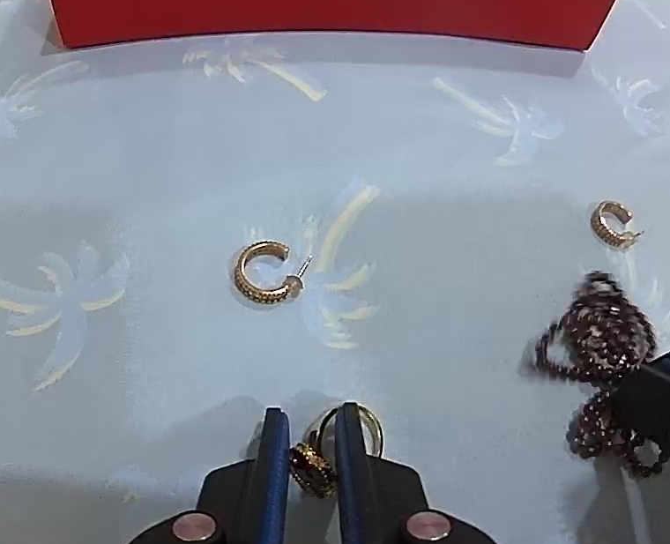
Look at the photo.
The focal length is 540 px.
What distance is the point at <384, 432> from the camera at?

13.2 centimetres

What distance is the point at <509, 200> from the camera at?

17.4 centimetres

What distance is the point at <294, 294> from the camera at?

14.7 centimetres

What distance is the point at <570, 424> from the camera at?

13.9 centimetres

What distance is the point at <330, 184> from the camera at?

16.7 centimetres

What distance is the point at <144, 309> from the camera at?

13.8 centimetres

